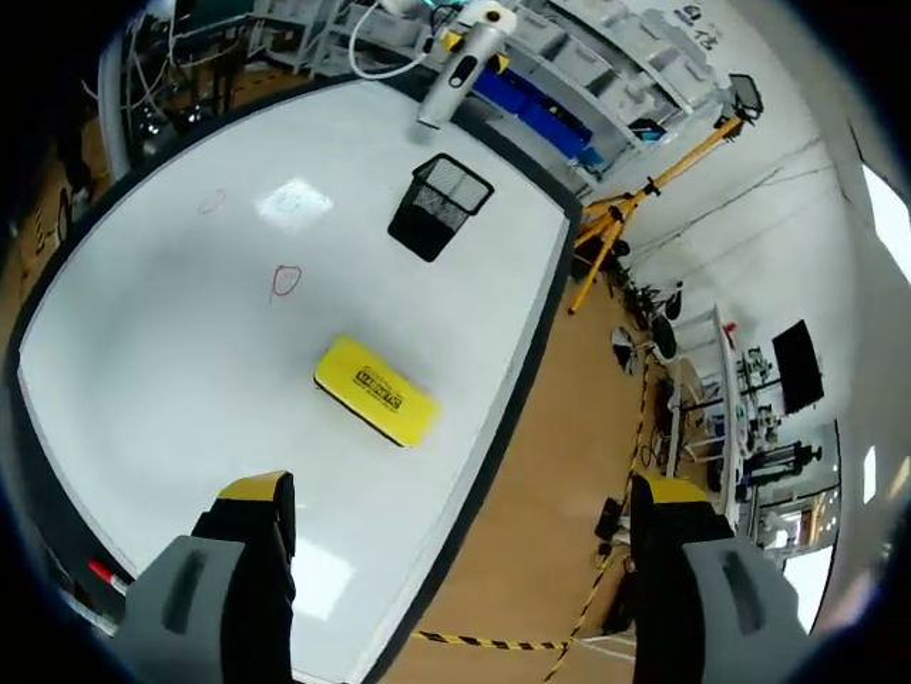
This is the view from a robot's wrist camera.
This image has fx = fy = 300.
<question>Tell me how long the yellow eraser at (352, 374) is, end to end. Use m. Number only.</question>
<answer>0.110</answer>
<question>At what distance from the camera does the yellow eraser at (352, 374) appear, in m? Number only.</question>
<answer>0.241</answer>
